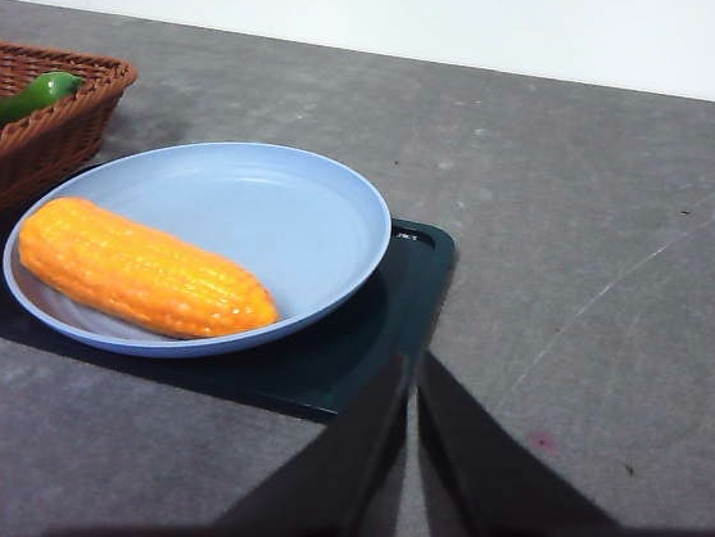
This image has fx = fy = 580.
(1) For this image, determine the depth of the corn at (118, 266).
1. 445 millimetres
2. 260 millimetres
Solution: 2.
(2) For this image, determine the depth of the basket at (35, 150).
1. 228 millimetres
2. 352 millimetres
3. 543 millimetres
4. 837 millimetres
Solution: 2.
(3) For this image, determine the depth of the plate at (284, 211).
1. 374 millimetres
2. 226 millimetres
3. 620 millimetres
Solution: 1.
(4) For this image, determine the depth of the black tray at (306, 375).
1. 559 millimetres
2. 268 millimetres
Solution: 2.
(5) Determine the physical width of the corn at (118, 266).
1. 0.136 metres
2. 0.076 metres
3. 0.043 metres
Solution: 3.
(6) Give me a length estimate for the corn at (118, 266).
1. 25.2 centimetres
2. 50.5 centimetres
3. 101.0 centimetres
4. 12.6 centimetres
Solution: 4.
